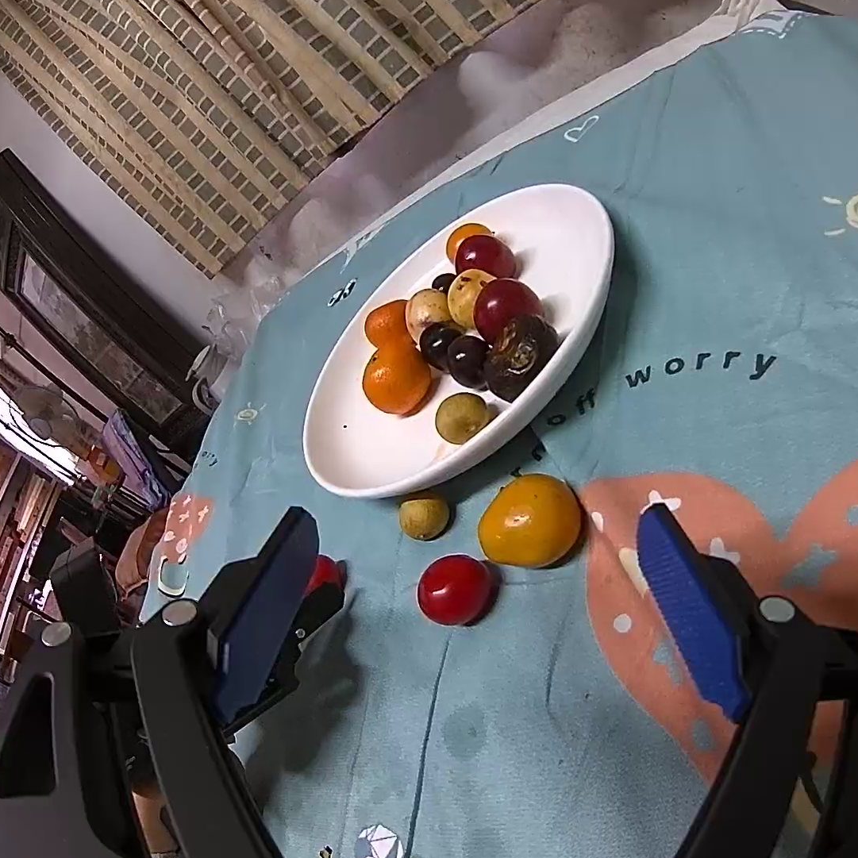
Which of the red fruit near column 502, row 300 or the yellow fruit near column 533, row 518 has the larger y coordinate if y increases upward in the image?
the red fruit
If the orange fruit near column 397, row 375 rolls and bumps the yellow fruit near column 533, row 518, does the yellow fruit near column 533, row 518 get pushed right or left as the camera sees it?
right
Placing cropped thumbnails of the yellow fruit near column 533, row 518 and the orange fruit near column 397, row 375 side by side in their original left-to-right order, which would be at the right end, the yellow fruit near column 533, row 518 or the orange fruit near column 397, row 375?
the yellow fruit
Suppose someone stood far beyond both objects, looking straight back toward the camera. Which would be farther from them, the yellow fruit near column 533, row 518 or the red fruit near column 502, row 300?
the yellow fruit
